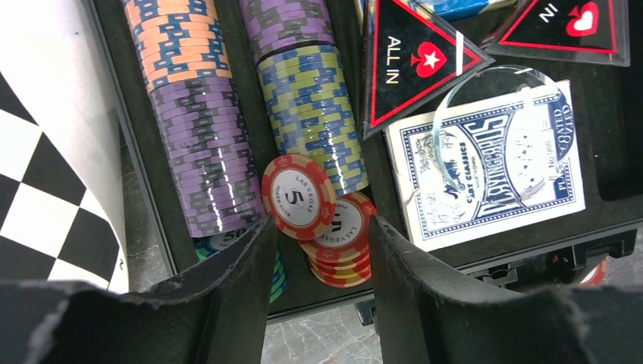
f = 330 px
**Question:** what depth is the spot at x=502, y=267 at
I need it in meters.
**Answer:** 0.172 m.

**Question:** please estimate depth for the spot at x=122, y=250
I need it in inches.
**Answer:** 7.4 in.

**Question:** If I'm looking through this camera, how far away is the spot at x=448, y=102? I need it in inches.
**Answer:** 5.9 in.

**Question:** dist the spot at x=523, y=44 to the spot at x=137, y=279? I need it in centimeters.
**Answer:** 25.7 cm.

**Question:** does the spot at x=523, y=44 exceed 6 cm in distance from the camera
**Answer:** Yes.

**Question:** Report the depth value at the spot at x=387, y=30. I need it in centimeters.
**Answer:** 13.9 cm.

